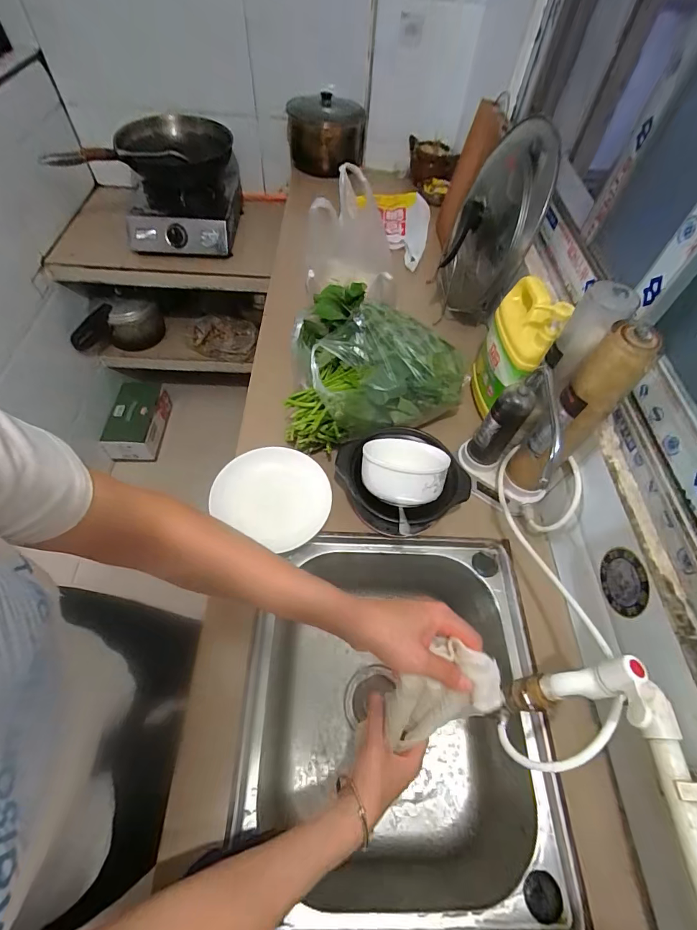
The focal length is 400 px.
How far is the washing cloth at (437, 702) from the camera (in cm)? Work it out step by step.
Edges: (385, 717), (498, 668)
Real span ~ 12.0 cm
Apparent span = sqrt((498 - 385)**2 + (717 - 668)**2) = 123 px
Depth = focal length * real span / apparent span = 400 * 12.0 / 123 = 39.0 cm
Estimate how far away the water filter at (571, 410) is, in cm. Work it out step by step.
Edges: (639, 302), (484, 489)
Real span ~ 30.5 cm
Apparent span = sqrt((639 - 484)**2 + (489 - 302)**2) = 243 px
Depth = focal length * real span / apparent span = 400 * 30.5 / 243 = 50.2 cm
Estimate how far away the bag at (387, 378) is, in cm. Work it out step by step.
Edges: (287, 400), (461, 400)
Real span ~ 28.7 cm
Apparent span = 461 - 287 = 174 px
Depth = focal length * real span / apparent span = 400 * 28.7 / 174 = 66.0 cm
